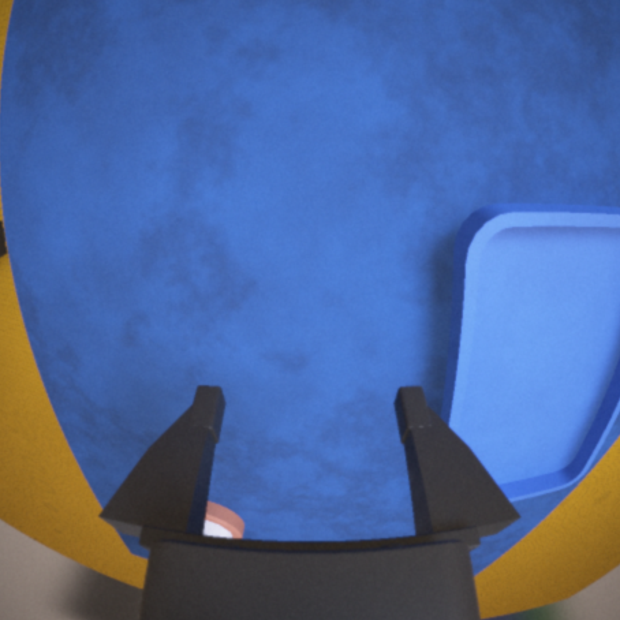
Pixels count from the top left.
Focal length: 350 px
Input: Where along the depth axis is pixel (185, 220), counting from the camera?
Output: Estimated at 0.193 m.
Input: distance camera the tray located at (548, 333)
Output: 0.205 m from the camera.
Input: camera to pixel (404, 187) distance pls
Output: It's about 0.176 m away.
